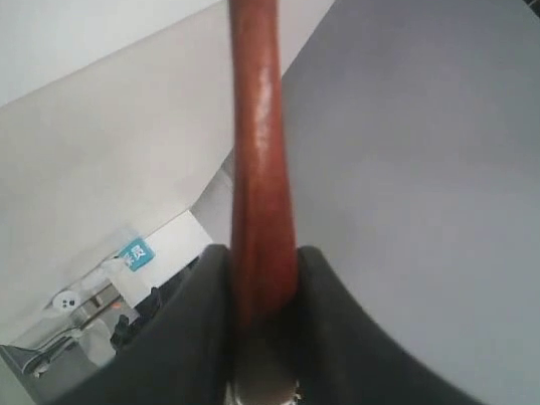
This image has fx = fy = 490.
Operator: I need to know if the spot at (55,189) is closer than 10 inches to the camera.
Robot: no
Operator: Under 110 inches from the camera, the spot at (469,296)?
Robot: yes
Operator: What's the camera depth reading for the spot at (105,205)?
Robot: 31.8 inches
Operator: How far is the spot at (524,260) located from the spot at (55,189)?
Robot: 34.9 inches
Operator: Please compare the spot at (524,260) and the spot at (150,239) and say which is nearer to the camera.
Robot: the spot at (524,260)
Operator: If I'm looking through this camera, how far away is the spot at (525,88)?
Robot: 35.3 inches
